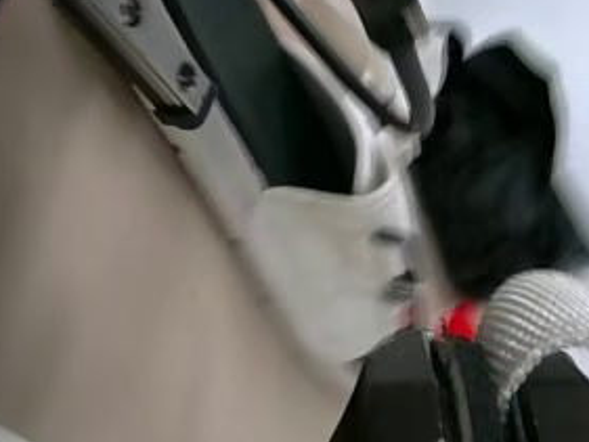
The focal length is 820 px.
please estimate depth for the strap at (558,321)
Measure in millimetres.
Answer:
I'd estimate 77 mm.
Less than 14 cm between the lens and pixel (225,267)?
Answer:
No
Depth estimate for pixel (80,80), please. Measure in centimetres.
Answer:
Somewhere near 26.1 cm.
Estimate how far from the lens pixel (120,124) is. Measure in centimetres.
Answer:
Depth: 27.6 cm.
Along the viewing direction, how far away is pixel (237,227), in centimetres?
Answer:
Approximately 31.7 cm.
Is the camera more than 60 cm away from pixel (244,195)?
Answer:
No
